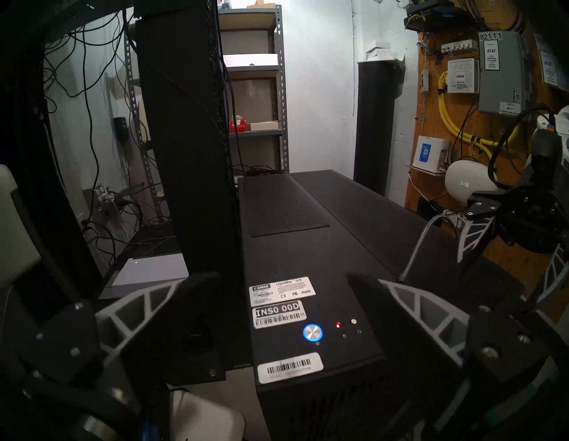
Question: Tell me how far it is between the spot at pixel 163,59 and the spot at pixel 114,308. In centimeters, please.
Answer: roughly 45.5 centimeters

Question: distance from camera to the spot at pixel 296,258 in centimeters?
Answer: roughly 29.2 centimeters

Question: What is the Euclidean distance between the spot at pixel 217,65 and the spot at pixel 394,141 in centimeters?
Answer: roughly 149.8 centimeters

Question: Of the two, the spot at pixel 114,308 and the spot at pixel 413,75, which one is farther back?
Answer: the spot at pixel 413,75

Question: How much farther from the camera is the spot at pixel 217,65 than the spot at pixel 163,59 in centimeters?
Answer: roughly 20.9 centimeters

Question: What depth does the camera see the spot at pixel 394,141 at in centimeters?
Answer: roughly 160.4 centimeters

